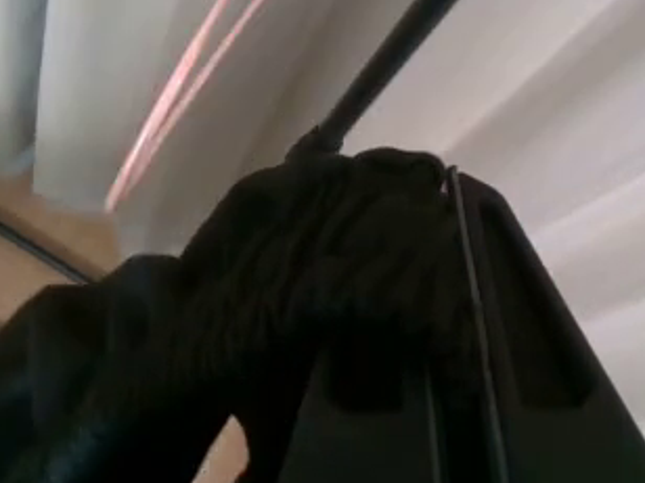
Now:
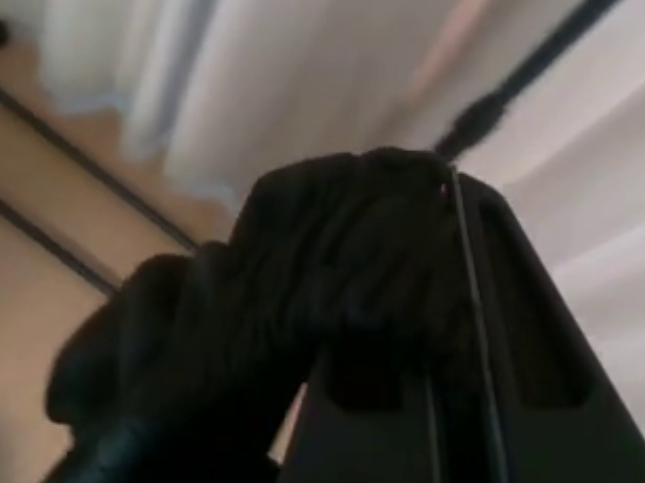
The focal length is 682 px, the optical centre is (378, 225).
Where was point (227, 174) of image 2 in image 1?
[106, 190]
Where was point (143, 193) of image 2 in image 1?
[11, 217]
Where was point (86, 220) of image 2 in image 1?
out of view
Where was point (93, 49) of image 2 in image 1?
out of view
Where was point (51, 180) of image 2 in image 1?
out of view
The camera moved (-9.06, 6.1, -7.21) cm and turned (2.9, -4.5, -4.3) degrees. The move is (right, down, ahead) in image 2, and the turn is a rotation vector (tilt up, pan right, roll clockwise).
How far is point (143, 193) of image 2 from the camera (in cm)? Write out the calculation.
Same point in image 1: (11, 217)
Lens distortion: small
Without the rotation = (11, 217) rotated by (-2.9, 4.5, 4.3) degrees = (78, 227)
Parallax in x = 78 - 143 = -65 px
Pixels from centre = 78 - 378 = -300 px
Depth = (focal length * move right - pixels from centre * move ahead) / parallax = (682 * (-9.06) - (-300) * (-7.21)) / (-65) = (-6178.92 - 2163) / (-65) = -8341.92 / (-65) = 128.3 cm
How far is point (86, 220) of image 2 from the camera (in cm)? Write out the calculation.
Same point in image 1: out of view, so can't triangulate
Depth ≈ 119.8 cm
